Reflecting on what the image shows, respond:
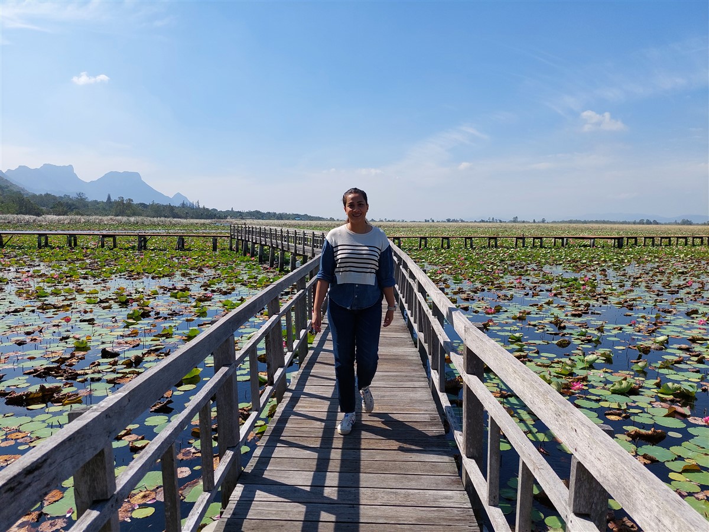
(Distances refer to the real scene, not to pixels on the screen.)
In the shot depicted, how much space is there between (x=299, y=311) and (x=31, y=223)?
6605 cm

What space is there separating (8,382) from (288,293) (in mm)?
7957

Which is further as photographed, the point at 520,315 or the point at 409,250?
the point at 409,250

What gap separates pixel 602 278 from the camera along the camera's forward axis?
1427cm

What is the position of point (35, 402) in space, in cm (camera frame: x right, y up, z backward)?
(-333, -142, -466)

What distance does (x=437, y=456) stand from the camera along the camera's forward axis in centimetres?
305

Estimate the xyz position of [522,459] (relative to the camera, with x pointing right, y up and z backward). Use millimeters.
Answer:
(624, -718, -1660)

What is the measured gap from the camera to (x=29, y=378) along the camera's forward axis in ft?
17.6

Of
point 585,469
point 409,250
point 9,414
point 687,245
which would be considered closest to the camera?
point 585,469

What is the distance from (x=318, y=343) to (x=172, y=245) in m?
25.4

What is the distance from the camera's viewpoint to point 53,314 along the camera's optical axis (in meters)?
8.73

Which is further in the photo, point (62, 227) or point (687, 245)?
point (62, 227)

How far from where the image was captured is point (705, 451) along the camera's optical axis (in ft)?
11.7

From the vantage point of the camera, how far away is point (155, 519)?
294 cm

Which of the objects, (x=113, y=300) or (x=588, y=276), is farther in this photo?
(x=588, y=276)

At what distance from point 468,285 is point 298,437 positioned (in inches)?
406

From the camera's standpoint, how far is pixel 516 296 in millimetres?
11195

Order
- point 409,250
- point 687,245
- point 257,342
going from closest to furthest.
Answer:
point 257,342 → point 409,250 → point 687,245

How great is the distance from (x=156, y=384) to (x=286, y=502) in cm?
128

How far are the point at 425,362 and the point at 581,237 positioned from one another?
2721cm

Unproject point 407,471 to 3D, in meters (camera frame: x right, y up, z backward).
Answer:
(0.34, -1.31, -2.86)

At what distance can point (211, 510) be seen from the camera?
9.58ft

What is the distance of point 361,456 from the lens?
9.96ft
